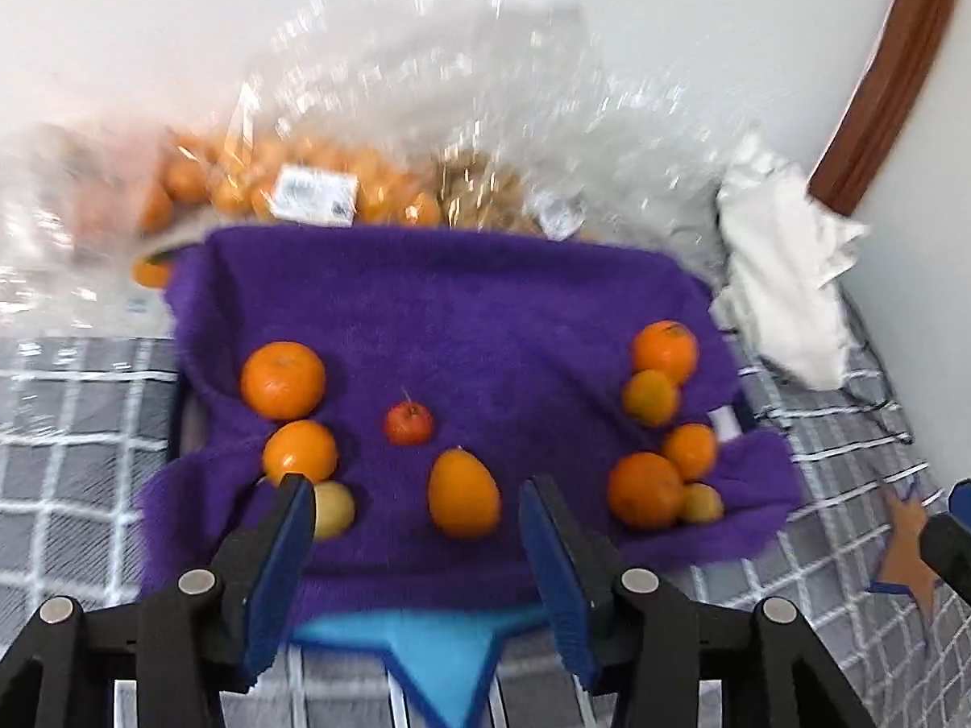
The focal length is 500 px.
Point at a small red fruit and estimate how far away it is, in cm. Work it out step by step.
Position in the image: (408, 422)
Opposite edges: (383, 423), (434, 423)
Apparent size = 434 - 383 = 51 px
Physical size: about 2.5 cm
Distance from the camera = focal length * physical size / apparent size = 500 * 2.5 / 51 = 24.5 cm
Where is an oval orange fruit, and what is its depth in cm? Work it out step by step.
Position in the image: (462, 494)
Opposite edges: (464, 451), (464, 539)
Apparent size = 539 - 451 = 88 px
Physical size: about 4.0 cm
Distance from the camera = focal length * physical size / apparent size = 500 * 4.0 / 88 = 22.7 cm
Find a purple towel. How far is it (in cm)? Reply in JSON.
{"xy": [473, 317], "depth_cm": 30.6}
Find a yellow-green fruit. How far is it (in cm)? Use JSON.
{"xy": [334, 510], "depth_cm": 20.3}
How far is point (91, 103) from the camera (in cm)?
31.8
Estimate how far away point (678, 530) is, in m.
0.23
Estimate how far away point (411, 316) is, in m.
0.30
